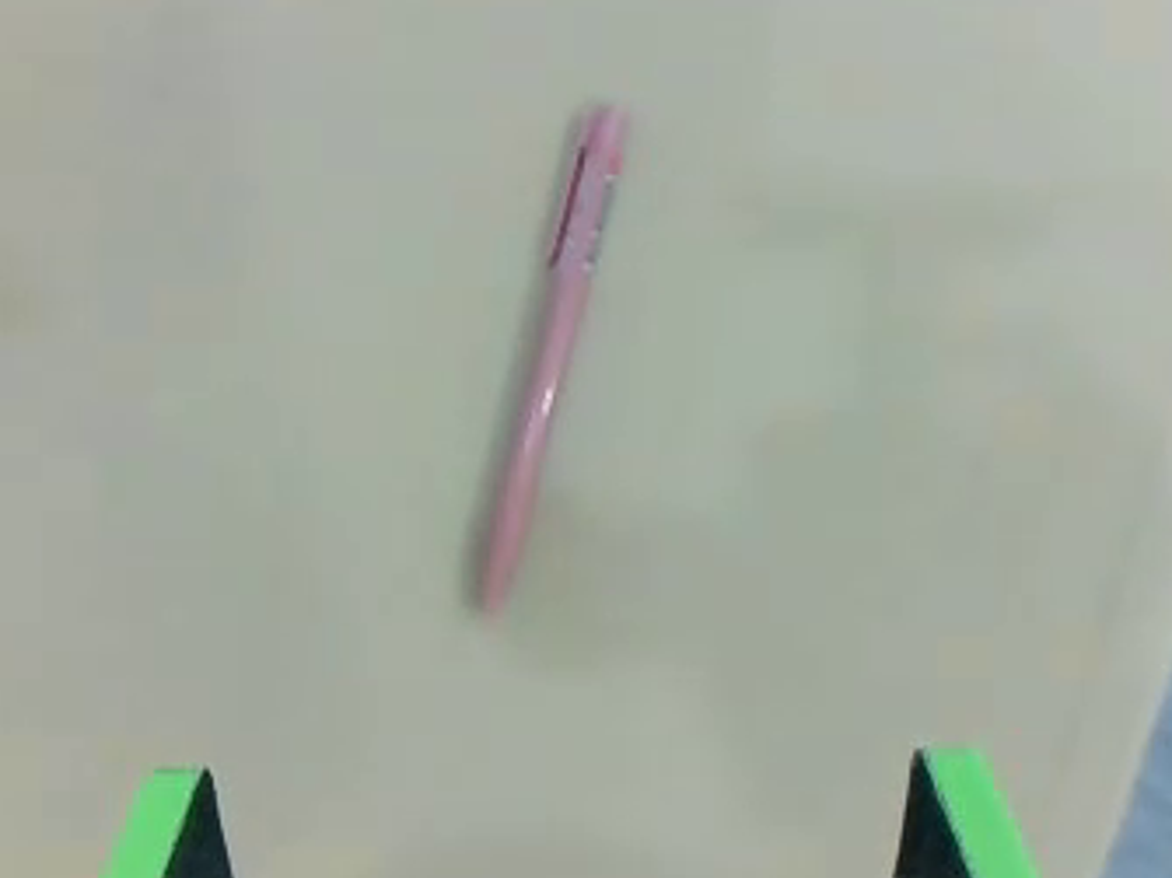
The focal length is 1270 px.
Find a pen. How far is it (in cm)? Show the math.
Location: (572, 257)
Endpoints: (483, 606), (612, 105)
Size in the image = √((612 − 483)² + (606 − 105)²) = 517 px
Actual size ≈ 13.9 cm
Depth = focal length × actual size ÷ size in the image = 1270 × 13.9 ÷ 517 = 34.1 cm
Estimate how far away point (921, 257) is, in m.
0.342
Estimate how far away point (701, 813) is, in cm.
35.6
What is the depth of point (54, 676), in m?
0.346
